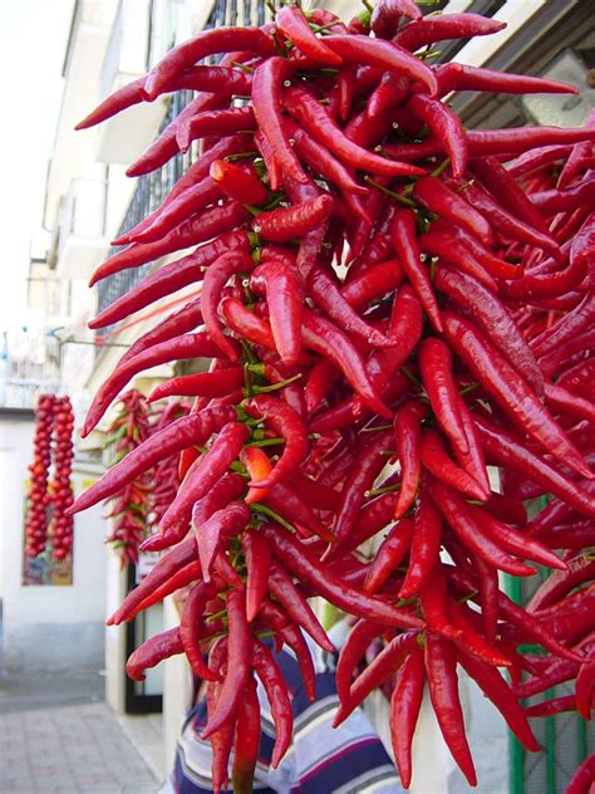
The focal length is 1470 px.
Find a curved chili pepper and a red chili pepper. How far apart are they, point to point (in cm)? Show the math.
Curved chili pepper: pixel (182, 83), depth ≈ 93.3 cm
Red chili pepper: pixel (510, 390), depth ≈ 89.9 cm
Difference across the image ≈ 28.2 cm
Depth difference = 93.3 - 89.9 = 3.4 cm
Distance = √(difference across the image² + depth difference²) = √(28.2² + 3.4²) = 28.4 cm
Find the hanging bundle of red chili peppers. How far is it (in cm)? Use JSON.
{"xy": [53, 484], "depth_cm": 378.0}
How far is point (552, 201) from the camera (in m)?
1.021
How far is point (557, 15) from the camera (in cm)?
130.5
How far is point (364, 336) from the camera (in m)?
0.895
